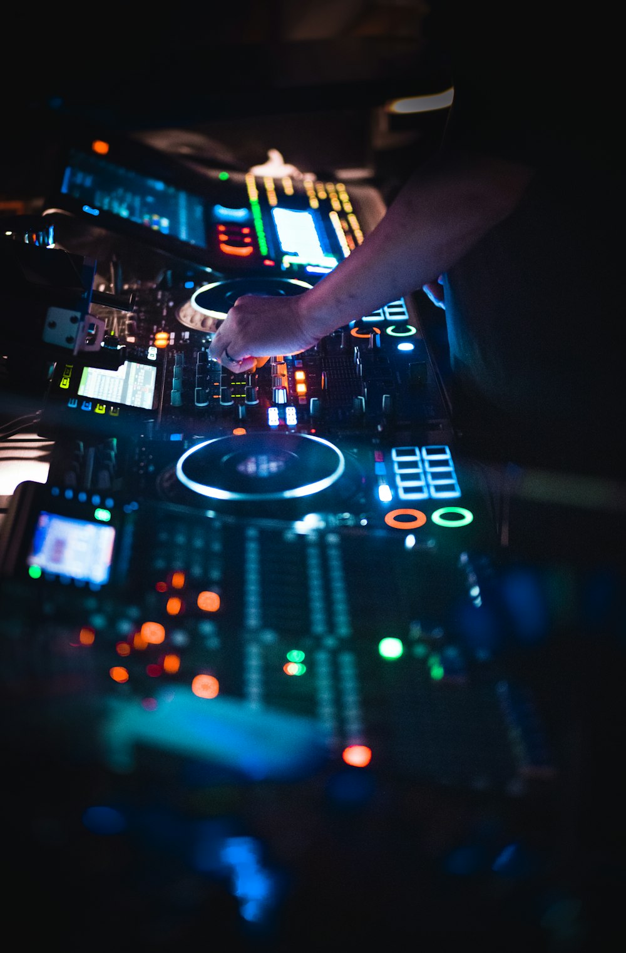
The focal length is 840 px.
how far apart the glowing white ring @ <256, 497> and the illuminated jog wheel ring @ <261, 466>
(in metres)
Roughly 0.059 m
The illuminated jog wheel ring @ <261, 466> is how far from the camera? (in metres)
Roughly 0.920 m
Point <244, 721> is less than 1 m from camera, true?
Yes
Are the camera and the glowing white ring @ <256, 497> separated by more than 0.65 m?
Yes
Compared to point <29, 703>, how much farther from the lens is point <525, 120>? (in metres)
Roughly 0.180 m
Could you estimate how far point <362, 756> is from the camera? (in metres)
Roughly 0.618 m
